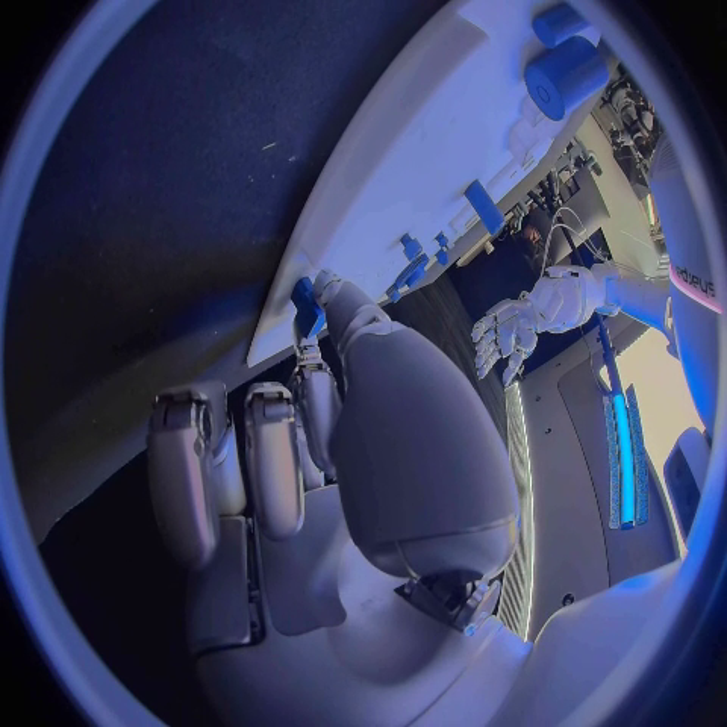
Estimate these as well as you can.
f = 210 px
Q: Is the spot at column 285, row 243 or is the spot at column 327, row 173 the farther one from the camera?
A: The spot at column 285, row 243.
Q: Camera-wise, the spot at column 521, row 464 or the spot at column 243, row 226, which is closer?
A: The spot at column 243, row 226.
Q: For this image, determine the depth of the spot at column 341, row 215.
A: 0.074 m.
